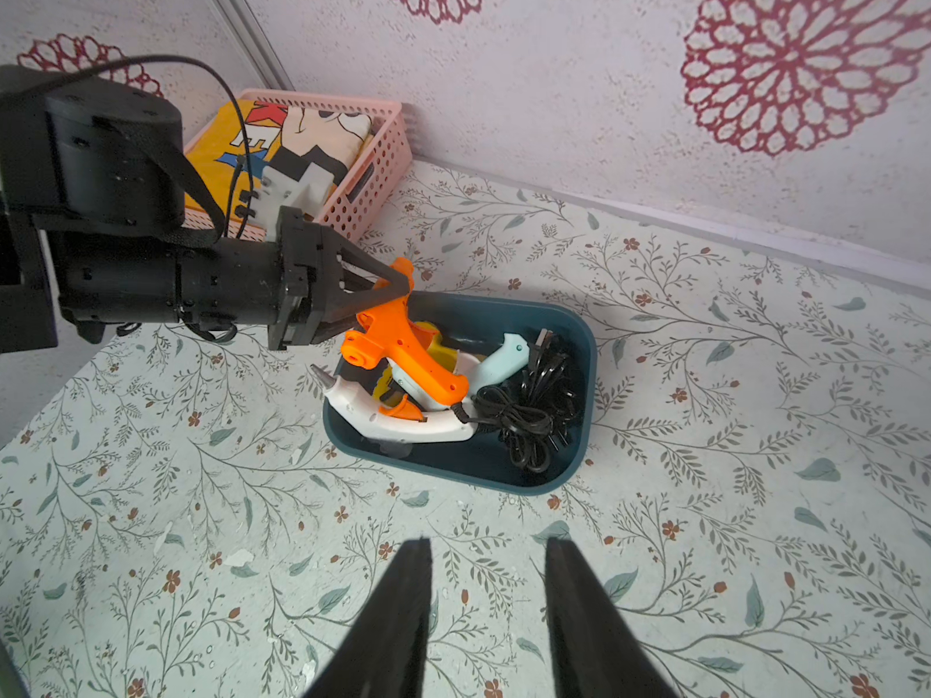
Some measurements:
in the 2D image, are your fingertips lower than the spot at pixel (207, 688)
no
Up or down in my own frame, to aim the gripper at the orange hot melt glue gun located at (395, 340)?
down
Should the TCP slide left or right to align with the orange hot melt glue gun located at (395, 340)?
left
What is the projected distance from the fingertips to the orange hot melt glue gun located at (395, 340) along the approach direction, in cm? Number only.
22.6
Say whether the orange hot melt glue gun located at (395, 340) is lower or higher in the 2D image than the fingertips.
higher
